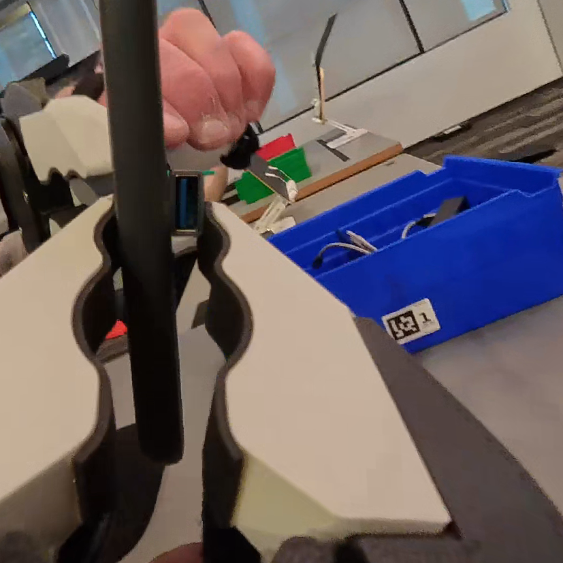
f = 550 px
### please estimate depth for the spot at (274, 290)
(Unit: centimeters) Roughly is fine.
Approx. 10 cm

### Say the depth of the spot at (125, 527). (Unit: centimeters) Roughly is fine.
Approx. 42 cm

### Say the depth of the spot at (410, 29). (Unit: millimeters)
Approx. 5075 mm

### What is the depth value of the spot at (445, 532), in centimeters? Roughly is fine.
Approx. 7 cm

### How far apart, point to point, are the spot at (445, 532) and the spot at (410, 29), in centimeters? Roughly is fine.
Approx. 558 cm

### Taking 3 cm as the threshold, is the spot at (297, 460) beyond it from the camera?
Yes

